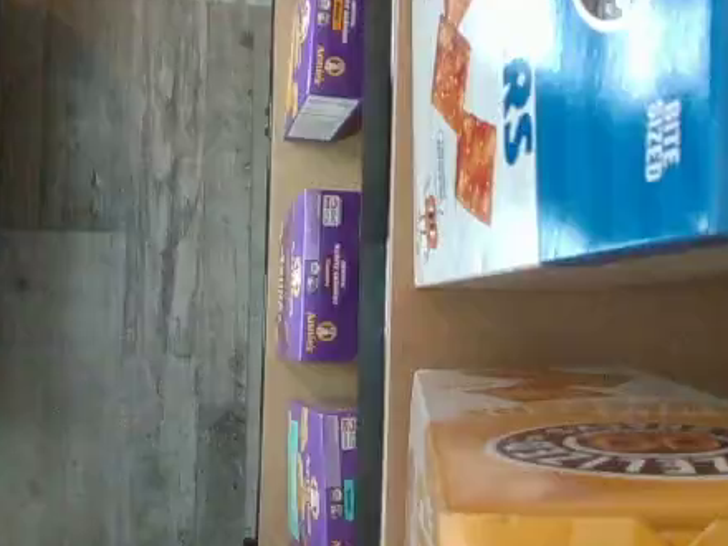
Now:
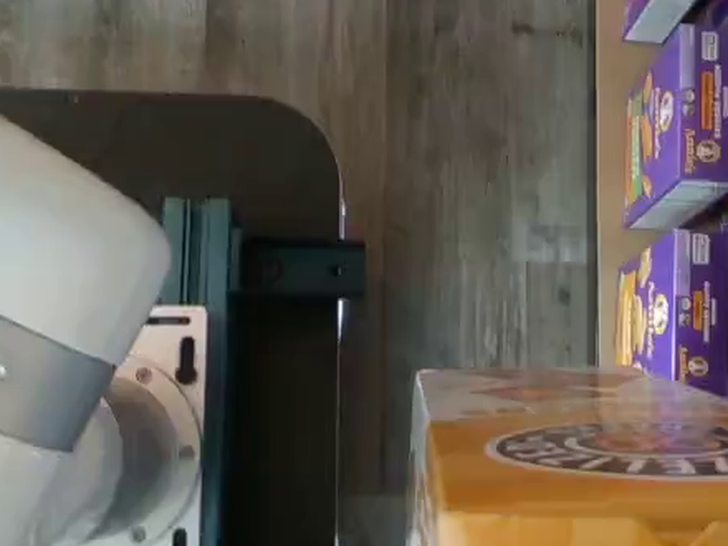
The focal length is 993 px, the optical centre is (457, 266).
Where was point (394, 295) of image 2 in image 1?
[58, 26]
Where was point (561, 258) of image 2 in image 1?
[244, 0]
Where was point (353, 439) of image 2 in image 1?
[10, 174]
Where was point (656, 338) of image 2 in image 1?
[302, 46]
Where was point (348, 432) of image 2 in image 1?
[4, 167]
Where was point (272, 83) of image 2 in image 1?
out of view
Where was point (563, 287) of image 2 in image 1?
[245, 29]
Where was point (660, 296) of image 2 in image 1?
[307, 3]
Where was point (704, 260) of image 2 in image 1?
out of view
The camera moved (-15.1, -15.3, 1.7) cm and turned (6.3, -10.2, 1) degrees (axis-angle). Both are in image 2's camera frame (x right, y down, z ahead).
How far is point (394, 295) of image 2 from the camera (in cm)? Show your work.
Match in image 1: (58, 26)
Lens distortion: small
With the camera's turn undone = (58, 26) rotated by (-6.3, 10.2, -1) degrees = (254, 154)
Disparity in y = 154 - 295 = -141 px
Pixels from centre = 154 - 266 = -112 px
Depth = (focal length * move down - pixels from centre * move ahead) / disparity = (993 * (-15.3) - (-112) * 1.7) / (-141) = (-15192.9 - (-190.4)) / (-141) = -15002.5 / (-141) = 106.4 cm
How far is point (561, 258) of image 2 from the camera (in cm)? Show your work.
Match in image 1: (244, 0)
Lens distortion: small
With the camera's turn undone = (244, 0) rotated by (-6.3, 10.2, -1) degrees = (423, 121)
Disparity in x = 423 - 561 = -138 px
Pixels from centre = 423 - 457 = -34 px
Depth = (focal length * move right - pixels from centre * move ahead) / disparity = (993 * (-15.1) - (-34) * 1.7) / (-138) = (-14994.3 - (-57.8)) / (-138) = -14936.5 / (-138) = 108.2 cm
